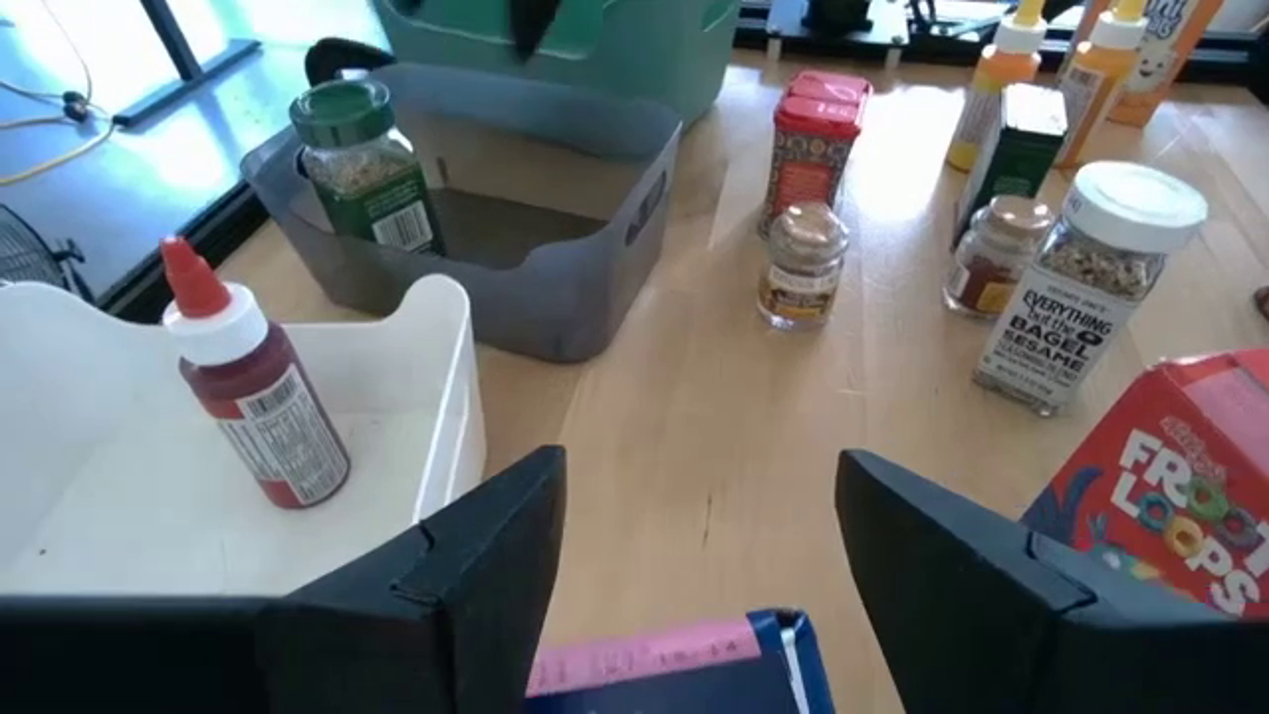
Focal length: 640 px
In a per-half count of items, which half's total, left or right, does the small red-capped bottle near (244, 375) add to?
A. right B. left
B.
Suppose the planner mirrors the frame horizontally. Which side, right or left, holds the small red-capped bottle near (244, 375)?
A. right B. left
A.
Counting pixel rows from the top of the image, which of the small red-capped bottle near (244, 375) or the green-capped spice jar near (363, 169) has the lower row index?
A. the small red-capped bottle B. the green-capped spice jar
B.
